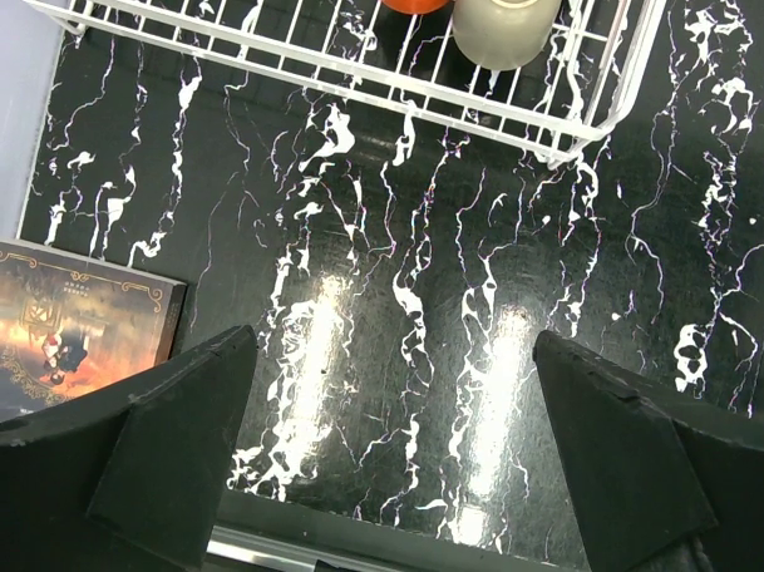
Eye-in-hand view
- When laying out callouts, which side of the beige-grey cup, right or left, is farther from the gripper?
= right
- Poking the beige-grey cup so it moves away from the image's vertical centre line: left or right side?
= left
